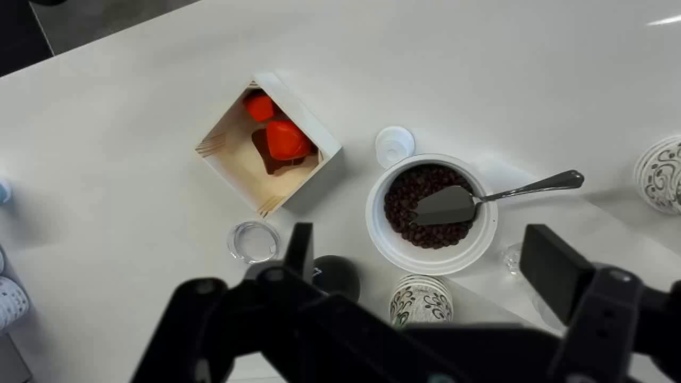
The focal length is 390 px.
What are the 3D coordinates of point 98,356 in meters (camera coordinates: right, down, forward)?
(-0.477, 0.319, 0.762)

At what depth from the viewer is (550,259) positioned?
138 mm

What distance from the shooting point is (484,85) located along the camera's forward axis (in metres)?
0.464

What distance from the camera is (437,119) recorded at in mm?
487

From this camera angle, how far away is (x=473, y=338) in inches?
3.62

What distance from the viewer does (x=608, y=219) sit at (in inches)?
19.14

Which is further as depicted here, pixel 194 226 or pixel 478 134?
pixel 194 226

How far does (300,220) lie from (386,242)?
0.141 metres

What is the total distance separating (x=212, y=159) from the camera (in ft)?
1.687

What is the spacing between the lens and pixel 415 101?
0.486 meters

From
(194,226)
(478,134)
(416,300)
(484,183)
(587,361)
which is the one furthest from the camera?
(194,226)

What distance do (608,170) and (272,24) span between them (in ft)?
1.464

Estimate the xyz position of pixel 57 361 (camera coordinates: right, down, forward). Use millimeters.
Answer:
(-579, 343, 792)

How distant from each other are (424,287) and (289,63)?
0.350 metres

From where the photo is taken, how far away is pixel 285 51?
19.58 inches

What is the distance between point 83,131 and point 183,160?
0.547ft

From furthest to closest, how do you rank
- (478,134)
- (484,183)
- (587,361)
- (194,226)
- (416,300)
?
(194,226) > (416,300) > (478,134) > (484,183) > (587,361)

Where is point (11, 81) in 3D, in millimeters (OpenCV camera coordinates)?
(-501, -170, 591)

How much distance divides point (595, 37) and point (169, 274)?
2.243 feet

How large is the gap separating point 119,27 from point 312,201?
1.240m

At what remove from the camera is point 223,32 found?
50.4 cm

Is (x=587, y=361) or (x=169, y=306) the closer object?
(x=587, y=361)

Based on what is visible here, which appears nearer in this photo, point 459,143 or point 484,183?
point 484,183
